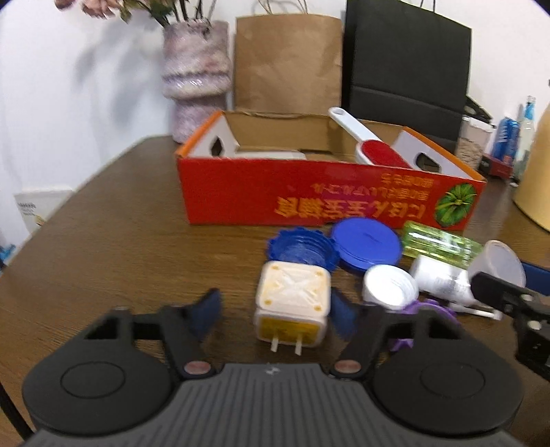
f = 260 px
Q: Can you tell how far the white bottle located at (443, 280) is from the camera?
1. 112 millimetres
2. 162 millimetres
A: 2
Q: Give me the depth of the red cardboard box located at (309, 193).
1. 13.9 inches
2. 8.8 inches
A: 2
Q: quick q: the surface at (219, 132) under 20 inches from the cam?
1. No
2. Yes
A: 2
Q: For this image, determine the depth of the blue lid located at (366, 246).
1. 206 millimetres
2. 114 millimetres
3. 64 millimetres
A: 1
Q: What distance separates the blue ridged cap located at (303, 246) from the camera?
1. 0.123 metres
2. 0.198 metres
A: 2
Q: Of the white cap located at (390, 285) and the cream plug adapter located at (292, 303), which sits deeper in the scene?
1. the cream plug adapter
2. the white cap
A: 2
